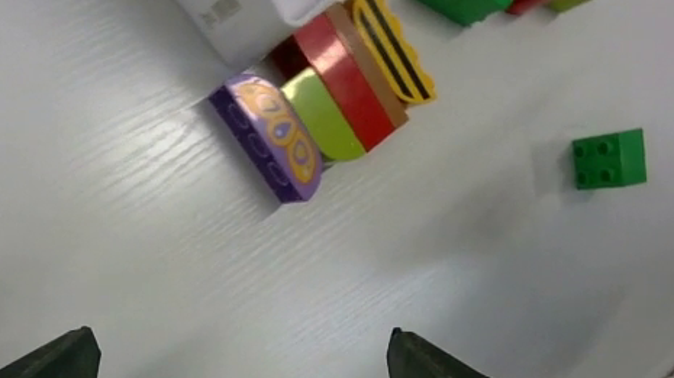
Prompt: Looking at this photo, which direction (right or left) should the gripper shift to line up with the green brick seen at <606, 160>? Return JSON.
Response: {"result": "right"}

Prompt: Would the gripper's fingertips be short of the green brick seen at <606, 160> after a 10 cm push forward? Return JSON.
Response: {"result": true}

